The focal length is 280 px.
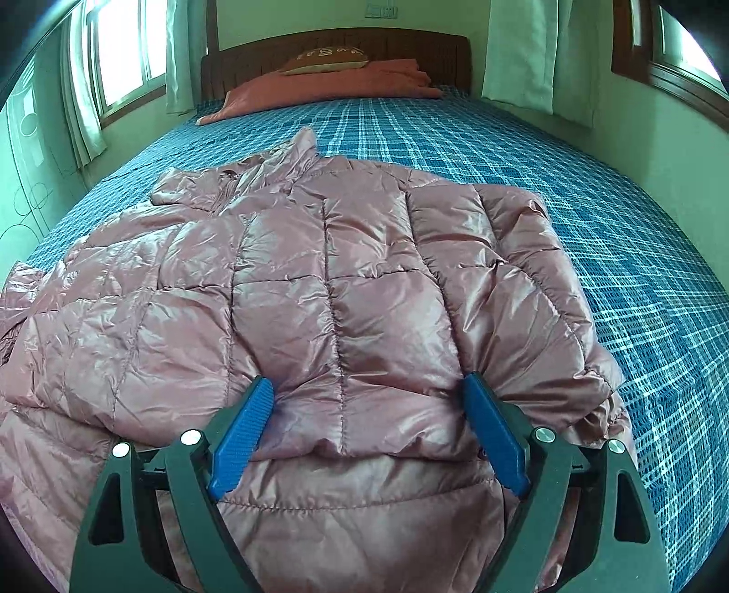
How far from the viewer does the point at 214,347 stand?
0.356 ft

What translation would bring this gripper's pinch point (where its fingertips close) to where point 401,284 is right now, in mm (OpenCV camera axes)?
(15, -47, 3)

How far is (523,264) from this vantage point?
0.441 ft

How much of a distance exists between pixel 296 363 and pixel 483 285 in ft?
0.308

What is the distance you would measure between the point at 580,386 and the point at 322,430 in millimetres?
96

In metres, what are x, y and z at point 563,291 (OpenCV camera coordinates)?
(0.093, -0.007, 0.110)

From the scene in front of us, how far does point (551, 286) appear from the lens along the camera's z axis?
11.4cm

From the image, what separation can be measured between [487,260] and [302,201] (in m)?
0.136

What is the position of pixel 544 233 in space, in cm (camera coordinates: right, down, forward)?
(10.5, -4.3, 13.9)

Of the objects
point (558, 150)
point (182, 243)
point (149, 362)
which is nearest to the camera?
point (149, 362)

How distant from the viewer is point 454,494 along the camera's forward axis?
77mm

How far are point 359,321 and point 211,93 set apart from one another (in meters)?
1.726

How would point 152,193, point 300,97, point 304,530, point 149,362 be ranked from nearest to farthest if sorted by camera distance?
point 304,530 → point 149,362 → point 152,193 → point 300,97

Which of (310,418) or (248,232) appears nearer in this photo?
(310,418)

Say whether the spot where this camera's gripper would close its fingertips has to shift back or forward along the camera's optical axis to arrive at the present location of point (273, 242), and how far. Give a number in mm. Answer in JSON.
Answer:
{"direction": "forward", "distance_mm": 28}

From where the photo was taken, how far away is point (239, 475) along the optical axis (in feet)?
0.224

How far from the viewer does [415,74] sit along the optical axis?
898 mm

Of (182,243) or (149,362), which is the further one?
(182,243)

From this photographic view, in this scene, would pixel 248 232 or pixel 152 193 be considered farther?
pixel 152 193

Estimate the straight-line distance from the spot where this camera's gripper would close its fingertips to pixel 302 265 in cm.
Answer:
6.9

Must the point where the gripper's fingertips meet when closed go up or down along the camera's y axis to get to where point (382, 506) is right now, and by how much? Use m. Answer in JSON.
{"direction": "down", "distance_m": 0.029}

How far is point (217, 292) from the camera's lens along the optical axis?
0.421ft

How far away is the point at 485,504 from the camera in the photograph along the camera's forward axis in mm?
73

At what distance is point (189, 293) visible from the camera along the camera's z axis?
127 mm

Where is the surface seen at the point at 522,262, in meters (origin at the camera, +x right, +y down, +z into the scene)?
(0.085, -0.024, 0.136)

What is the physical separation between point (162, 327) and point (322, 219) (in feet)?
0.383

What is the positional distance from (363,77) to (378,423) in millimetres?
1203
